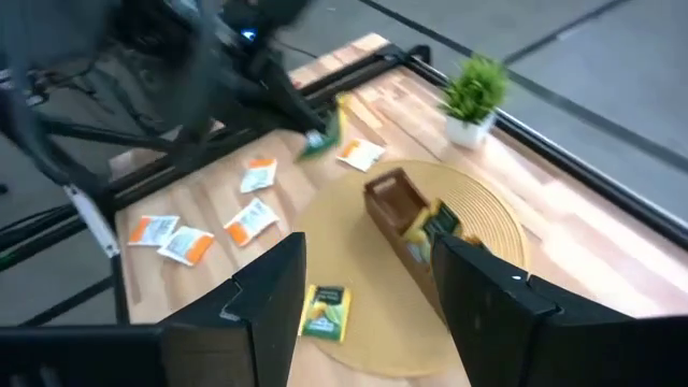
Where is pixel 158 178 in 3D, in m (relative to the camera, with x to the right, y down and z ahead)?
(-0.386, -0.023, 0.732)

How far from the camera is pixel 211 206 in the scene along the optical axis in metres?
0.673

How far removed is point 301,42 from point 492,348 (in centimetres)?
297.1

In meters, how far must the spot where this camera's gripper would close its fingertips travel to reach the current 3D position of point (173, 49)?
0.214

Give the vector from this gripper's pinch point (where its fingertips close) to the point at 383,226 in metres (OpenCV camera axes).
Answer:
(0.054, 0.039, 0.441)

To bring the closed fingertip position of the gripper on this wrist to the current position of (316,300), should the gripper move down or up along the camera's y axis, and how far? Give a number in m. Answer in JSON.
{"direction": "down", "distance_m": 0.142}

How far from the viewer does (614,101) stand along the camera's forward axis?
179.3cm

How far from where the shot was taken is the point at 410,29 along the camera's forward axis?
8.521ft

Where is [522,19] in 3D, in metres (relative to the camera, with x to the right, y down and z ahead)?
(1.253, -1.178, 2.404)

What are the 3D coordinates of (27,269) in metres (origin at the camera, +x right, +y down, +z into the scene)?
(-1.605, 0.406, 1.766)

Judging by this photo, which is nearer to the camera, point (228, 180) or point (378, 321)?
point (378, 321)

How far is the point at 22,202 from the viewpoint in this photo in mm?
2075

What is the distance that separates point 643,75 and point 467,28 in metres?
1.089

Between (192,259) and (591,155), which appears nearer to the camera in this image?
(192,259)

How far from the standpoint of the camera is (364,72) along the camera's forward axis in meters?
0.833

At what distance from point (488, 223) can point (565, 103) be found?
1694 mm

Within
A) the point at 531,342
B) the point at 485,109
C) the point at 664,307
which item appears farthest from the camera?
the point at 485,109

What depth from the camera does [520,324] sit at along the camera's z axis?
67 mm

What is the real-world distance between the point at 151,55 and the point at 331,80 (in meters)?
0.633

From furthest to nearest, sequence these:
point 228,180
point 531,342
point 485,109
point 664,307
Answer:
point 228,180 > point 485,109 > point 664,307 > point 531,342

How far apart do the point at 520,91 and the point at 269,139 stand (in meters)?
1.727

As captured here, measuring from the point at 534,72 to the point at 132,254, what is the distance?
2.217m

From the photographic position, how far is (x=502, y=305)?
73 mm

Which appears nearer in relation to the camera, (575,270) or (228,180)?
(575,270)

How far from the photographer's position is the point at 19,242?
69.3 centimetres

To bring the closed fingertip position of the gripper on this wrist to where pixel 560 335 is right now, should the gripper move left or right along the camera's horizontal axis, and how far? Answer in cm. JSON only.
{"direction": "right", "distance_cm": 2.5}

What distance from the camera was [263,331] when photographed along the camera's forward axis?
6.5 centimetres
